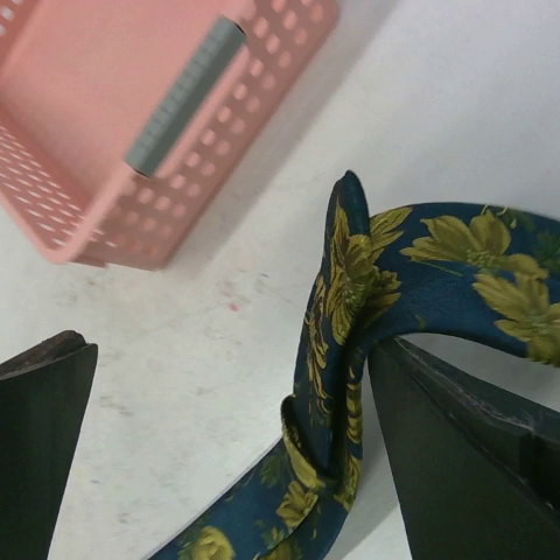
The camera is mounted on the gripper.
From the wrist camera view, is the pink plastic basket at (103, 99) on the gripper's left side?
Yes.

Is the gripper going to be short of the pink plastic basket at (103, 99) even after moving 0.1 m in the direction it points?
Yes.

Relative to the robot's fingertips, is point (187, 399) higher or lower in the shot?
Lower.

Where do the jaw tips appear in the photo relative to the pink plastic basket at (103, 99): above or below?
Below.

